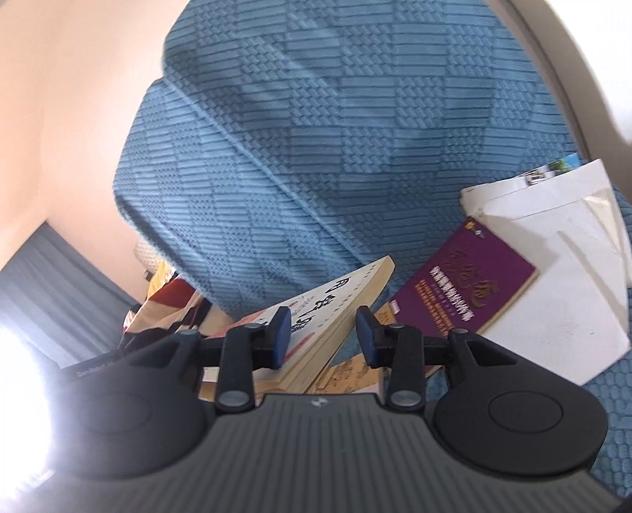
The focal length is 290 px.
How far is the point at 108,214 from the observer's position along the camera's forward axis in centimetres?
220.2

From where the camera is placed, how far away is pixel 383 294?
45.6 centimetres

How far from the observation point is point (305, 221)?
0.430 m

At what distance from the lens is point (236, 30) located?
0.273 meters

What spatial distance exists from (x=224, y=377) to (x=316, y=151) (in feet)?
1.032

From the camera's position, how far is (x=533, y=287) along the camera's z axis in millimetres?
250

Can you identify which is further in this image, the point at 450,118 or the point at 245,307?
the point at 245,307

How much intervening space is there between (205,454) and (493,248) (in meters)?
0.359

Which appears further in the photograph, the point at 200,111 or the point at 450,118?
the point at 200,111

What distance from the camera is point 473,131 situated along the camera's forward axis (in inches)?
11.73

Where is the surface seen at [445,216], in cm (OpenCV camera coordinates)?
(17.5, -4.2, 38.6)

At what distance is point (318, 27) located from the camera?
10.18 inches

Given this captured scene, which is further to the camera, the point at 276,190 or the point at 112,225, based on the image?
the point at 112,225

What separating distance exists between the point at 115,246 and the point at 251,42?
2.987 metres

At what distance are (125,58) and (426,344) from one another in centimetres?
226.2

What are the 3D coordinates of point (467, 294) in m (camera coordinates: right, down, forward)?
(0.172, 0.057, 0.312)

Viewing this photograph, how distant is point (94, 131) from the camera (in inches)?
66.71
